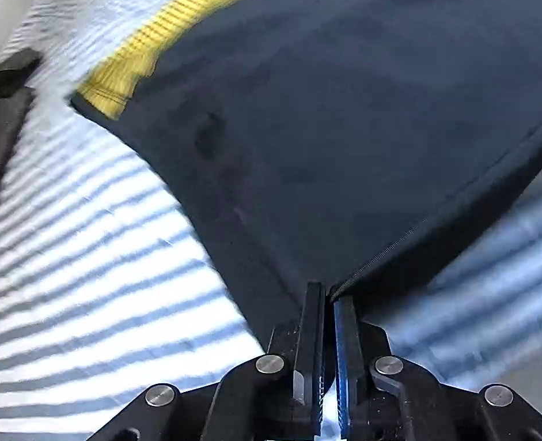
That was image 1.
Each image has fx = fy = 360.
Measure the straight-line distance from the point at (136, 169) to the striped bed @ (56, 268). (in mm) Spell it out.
ninety-nine millimetres
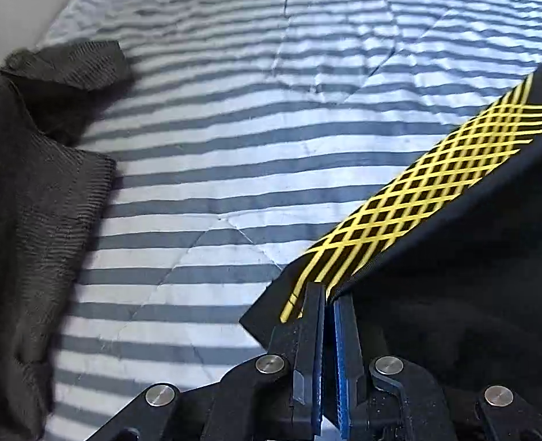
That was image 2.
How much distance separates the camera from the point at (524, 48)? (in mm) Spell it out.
two hundred twenty-eight millimetres
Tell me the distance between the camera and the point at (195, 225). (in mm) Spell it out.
one hundred ninety-eight millimetres
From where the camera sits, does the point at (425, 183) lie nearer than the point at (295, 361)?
no
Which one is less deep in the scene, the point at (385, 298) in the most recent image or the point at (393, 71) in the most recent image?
the point at (385, 298) in the most recent image
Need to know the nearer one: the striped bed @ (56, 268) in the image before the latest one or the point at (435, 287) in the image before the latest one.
the point at (435, 287) in the image before the latest one
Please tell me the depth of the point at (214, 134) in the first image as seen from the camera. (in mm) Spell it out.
two hundred thirty-one millimetres
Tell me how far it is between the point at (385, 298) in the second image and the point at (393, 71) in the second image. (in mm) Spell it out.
one hundred seventy-two millimetres
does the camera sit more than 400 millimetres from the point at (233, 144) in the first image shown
no
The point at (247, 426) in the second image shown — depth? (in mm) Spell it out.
sixty millimetres
